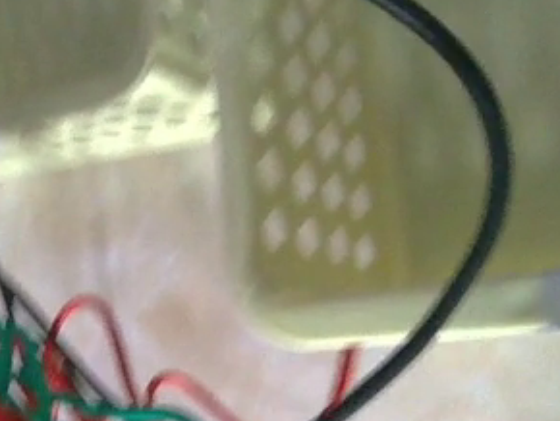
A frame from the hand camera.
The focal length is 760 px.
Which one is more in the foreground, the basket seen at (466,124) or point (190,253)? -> The basket seen at (466,124) is closer to the camera.
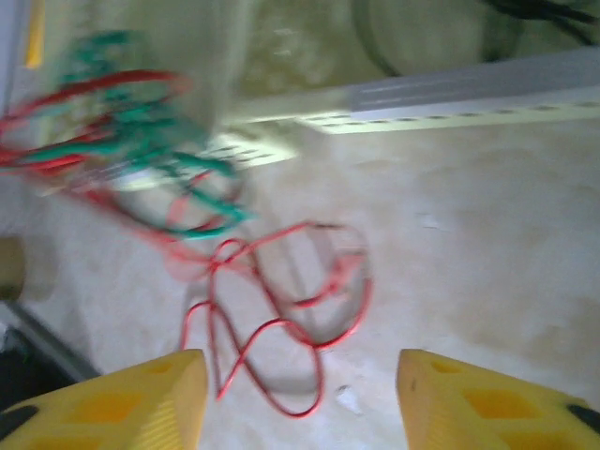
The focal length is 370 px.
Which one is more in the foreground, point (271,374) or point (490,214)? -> Point (490,214) is closer to the camera.
